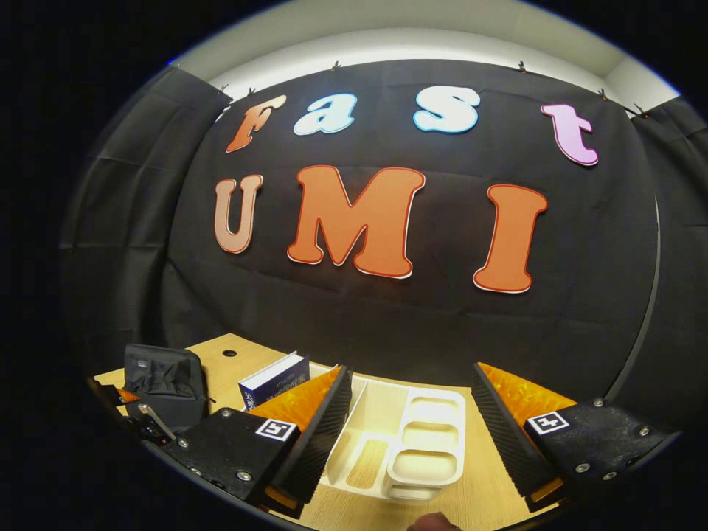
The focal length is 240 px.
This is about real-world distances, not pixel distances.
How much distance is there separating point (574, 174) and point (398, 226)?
0.52 m

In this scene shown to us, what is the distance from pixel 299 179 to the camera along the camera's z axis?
64.7 cm

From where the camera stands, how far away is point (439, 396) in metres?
0.32

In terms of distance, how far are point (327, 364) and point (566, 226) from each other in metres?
0.84

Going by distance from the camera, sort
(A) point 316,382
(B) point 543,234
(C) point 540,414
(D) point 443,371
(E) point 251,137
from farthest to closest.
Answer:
(E) point 251,137 → (D) point 443,371 → (B) point 543,234 → (A) point 316,382 → (C) point 540,414

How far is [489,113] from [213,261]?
1.10m

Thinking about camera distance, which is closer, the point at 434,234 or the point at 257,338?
the point at 434,234

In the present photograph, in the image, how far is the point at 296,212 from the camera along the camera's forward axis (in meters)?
0.66

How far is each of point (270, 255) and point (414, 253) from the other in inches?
17.53

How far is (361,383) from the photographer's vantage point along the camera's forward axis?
0.38 meters

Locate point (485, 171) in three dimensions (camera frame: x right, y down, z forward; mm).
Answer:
(300, -261, 458)

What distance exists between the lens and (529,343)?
18.42 inches

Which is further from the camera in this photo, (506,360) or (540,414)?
(506,360)

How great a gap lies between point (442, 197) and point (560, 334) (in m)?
0.53

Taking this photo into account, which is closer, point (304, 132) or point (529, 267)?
point (529, 267)

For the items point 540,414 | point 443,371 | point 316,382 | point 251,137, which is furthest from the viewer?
point 251,137

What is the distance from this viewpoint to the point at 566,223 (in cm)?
39.8

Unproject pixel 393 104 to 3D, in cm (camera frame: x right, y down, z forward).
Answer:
(8.2, -53.0, 52.8)

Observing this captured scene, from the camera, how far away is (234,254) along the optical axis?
78.8 centimetres

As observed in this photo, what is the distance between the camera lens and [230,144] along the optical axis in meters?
0.79

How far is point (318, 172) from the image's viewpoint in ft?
2.03

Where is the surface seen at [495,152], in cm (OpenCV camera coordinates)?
(32.8, -32.5, 44.2)

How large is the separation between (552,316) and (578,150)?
54.6cm
